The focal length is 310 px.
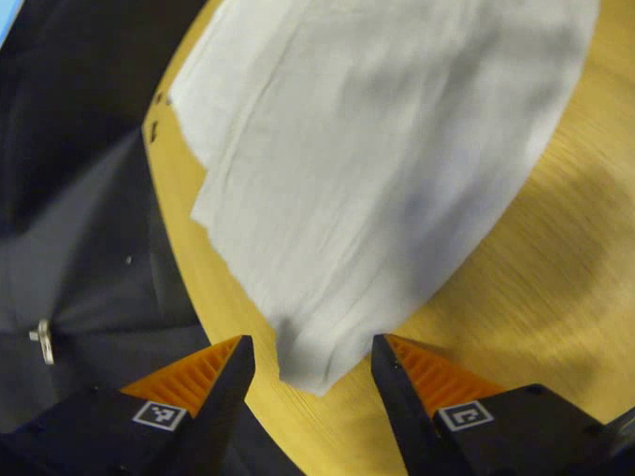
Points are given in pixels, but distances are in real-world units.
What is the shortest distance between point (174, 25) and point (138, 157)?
1.075 feet

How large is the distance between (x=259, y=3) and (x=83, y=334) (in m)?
0.716

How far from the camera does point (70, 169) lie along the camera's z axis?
43.6cm

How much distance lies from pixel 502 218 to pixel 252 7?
1.115 ft

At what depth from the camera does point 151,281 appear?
0.587 metres

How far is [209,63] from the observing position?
11.35 inches

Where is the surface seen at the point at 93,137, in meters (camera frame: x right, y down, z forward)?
(-0.444, -0.212, 0.437)

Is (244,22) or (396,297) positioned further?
(244,22)

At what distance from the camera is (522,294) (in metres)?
0.101

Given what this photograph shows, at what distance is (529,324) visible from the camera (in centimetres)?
9.7

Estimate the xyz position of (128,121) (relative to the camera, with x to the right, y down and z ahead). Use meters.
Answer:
(-0.393, -0.263, 0.483)

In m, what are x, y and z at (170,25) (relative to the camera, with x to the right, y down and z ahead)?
(-0.271, -0.428, 0.361)

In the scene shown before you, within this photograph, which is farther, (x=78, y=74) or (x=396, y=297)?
(x=78, y=74)

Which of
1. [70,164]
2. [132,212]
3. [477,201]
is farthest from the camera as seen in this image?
[132,212]

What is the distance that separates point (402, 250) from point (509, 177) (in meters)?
0.062

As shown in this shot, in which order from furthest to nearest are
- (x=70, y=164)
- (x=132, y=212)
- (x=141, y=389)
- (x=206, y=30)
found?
1. (x=132, y=212)
2. (x=70, y=164)
3. (x=206, y=30)
4. (x=141, y=389)

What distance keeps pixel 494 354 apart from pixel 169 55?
663 millimetres

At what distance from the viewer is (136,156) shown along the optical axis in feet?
1.781

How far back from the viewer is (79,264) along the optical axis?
0.481 meters

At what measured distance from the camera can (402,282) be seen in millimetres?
140

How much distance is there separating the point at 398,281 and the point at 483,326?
4.9 cm

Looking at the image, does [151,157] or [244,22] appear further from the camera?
[151,157]

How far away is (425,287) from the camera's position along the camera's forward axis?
133 mm
